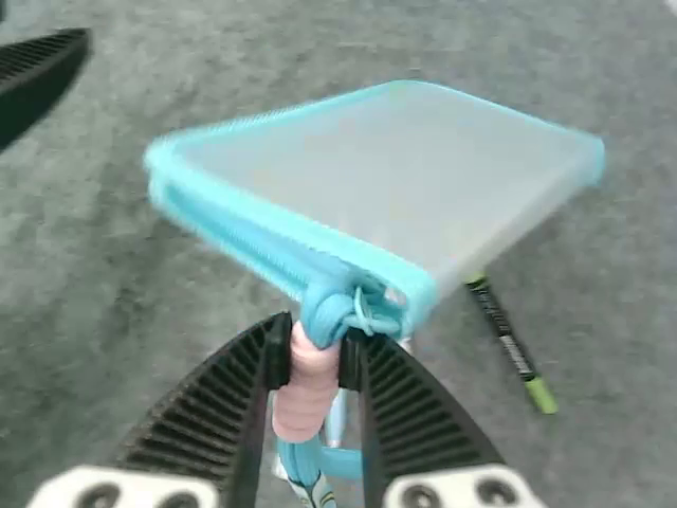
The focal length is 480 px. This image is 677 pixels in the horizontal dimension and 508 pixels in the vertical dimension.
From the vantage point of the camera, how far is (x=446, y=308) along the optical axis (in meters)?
0.312

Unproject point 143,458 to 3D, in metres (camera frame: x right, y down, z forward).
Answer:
(-0.034, 0.034, 0.080)

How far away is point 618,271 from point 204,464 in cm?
33.0

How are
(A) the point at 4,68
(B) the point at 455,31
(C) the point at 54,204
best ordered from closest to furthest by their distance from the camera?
(A) the point at 4,68 < (C) the point at 54,204 < (B) the point at 455,31

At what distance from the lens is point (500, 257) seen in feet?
1.057

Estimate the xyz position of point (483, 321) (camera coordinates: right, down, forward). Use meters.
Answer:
(0.089, 0.044, 0.316)

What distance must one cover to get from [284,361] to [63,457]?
0.234 meters

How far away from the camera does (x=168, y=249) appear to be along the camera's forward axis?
28.9cm

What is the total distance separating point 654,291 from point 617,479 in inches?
5.16

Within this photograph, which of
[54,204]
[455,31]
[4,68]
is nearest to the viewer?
[4,68]

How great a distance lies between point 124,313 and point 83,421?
66 mm

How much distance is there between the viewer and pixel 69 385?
278 millimetres

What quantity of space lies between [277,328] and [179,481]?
0.167 ft

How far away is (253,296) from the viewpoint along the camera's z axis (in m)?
0.294

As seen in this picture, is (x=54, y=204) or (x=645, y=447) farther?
(x=645, y=447)

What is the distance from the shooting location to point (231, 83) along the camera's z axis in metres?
0.297

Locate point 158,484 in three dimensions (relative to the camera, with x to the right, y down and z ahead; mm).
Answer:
(-29, 35, 72)

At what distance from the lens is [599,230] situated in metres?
0.332

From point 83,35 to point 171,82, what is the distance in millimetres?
111

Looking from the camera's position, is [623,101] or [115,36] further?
[623,101]

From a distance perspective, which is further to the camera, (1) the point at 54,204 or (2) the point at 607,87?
(2) the point at 607,87

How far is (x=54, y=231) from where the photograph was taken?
0.281 meters

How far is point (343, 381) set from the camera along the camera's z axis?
121mm
